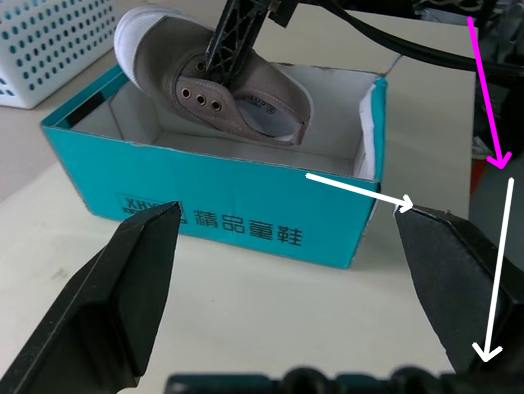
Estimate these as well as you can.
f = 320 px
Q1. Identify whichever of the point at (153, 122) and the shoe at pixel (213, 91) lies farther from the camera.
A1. point at (153, 122)

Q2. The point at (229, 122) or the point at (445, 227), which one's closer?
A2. point at (445, 227)

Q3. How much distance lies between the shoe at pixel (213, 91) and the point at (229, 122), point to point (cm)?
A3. 2.1

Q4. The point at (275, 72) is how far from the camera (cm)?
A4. 19.2

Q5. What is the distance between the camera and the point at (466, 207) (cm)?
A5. 24.0

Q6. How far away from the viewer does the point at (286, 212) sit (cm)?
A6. 18.2

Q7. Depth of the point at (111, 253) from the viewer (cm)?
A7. 6.8

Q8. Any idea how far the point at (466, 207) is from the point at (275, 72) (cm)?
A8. 17.5

